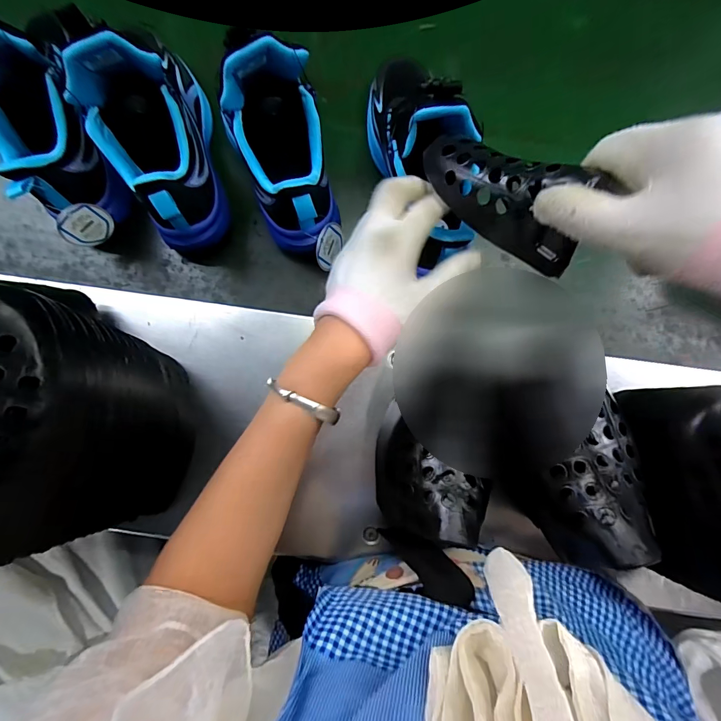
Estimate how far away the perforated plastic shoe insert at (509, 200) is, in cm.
25.7
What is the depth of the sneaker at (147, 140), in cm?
36.7
